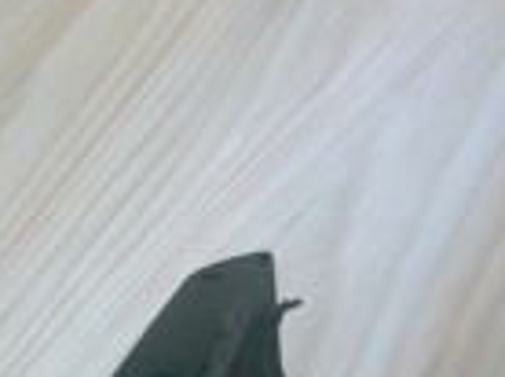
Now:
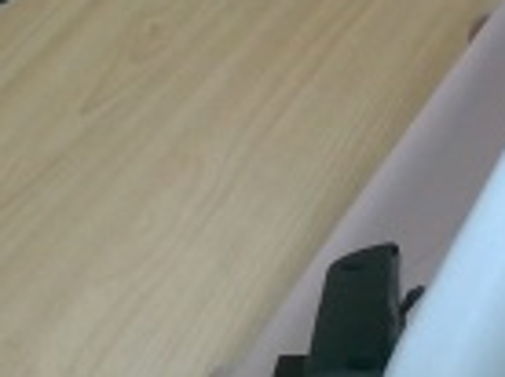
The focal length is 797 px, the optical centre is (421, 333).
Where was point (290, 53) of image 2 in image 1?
out of view
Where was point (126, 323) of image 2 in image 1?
out of view
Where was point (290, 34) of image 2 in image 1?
out of view
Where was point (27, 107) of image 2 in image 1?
out of view
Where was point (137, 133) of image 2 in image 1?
out of view
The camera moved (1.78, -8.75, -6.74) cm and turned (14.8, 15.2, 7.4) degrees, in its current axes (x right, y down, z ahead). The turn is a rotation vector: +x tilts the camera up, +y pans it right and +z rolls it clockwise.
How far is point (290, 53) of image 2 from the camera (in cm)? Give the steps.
Match in image 1: out of view, so can't triangulate
Estimated depth ≈ 40.1 cm
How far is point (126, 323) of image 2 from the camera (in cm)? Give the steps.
Match in image 1: out of view, so can't triangulate
Estimated depth ≈ 32.6 cm
